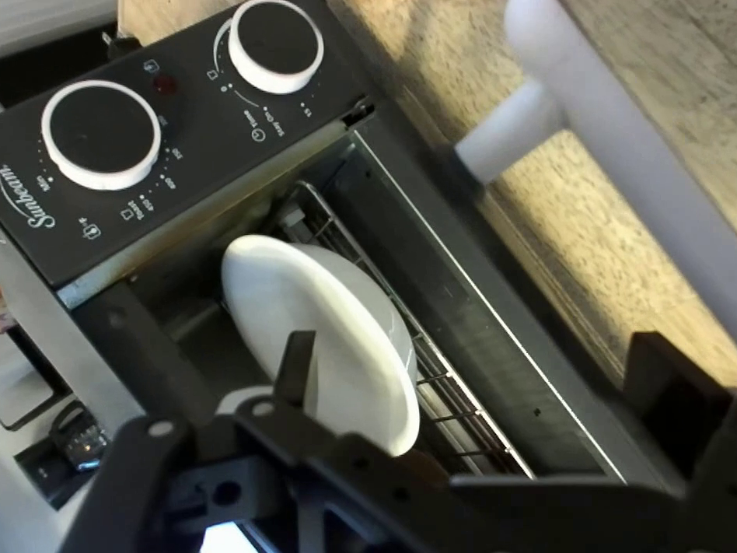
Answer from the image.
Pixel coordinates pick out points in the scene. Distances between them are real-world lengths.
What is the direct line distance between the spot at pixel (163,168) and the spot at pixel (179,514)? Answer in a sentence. The real-world distance between the spot at pixel (163,168) and the spot at pixel (179,514) is approximately 17.4 centimeters.
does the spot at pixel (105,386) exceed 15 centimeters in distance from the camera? yes
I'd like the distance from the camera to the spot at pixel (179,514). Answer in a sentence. The camera depth at the spot at pixel (179,514) is 10.5 centimeters.
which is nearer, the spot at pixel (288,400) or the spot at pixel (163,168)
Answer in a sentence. Between the spot at pixel (288,400) and the spot at pixel (163,168), the lens is nearest to the spot at pixel (288,400).
